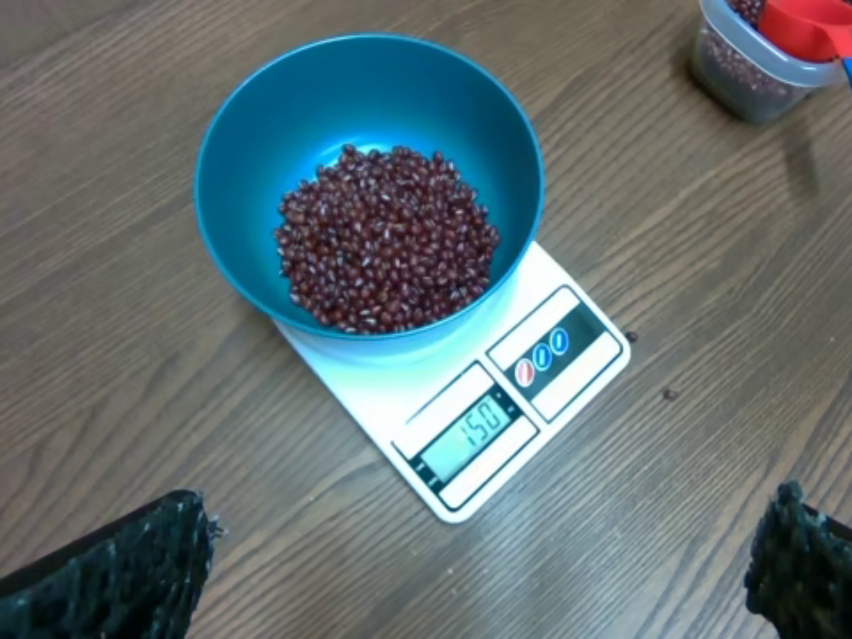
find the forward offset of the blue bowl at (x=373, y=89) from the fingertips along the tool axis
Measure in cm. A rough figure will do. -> 28 centimeters
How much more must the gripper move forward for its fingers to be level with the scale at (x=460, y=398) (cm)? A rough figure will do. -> 20 centimeters
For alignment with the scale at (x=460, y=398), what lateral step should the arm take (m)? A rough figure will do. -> 0.02 meters left
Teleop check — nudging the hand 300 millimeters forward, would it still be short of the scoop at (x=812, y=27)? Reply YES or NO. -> YES
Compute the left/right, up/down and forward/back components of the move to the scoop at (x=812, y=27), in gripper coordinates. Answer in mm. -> 211 millimeters right, 81 millimeters up, 354 millimeters forward
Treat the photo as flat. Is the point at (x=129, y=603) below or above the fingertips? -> below
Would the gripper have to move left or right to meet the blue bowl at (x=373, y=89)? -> left
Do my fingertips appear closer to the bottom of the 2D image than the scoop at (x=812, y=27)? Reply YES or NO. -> YES
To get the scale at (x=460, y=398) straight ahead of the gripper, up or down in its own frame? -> down
